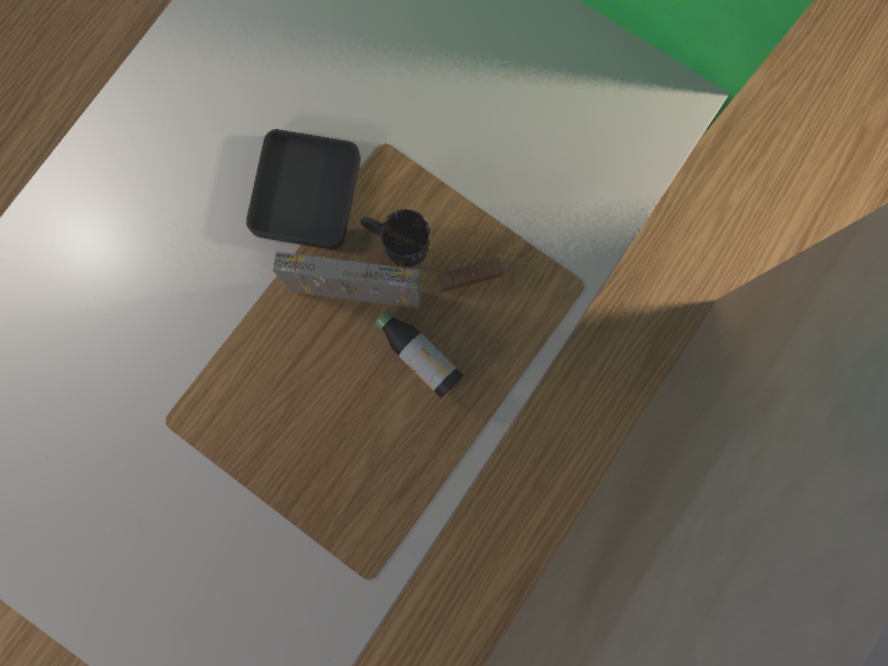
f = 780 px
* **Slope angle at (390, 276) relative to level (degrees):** 1°
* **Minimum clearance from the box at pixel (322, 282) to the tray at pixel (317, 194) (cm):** 4.9 centimetres
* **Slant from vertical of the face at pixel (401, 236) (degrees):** 89°
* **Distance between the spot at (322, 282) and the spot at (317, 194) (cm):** 20.0 centimetres
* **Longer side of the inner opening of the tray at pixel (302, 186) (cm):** 16.4 centimetres
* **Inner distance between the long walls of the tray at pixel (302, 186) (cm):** 14.5 centimetres
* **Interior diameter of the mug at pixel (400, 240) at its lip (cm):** 7.1 centimetres
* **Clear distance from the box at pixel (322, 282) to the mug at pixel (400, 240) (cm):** 3.3 centimetres
